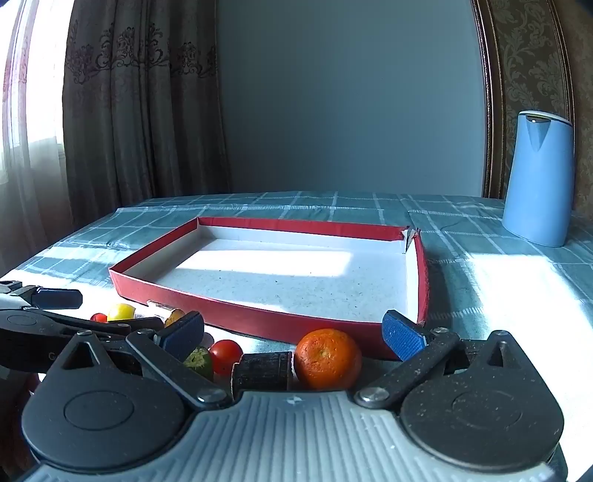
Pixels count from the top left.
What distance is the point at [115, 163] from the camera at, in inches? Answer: 34.0 inches
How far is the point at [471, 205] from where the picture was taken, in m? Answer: 0.549 meters
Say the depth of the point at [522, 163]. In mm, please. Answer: 355 millimeters
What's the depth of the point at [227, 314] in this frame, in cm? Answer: 22.0 centimeters
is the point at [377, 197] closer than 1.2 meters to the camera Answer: Yep
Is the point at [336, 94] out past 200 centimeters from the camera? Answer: Nope
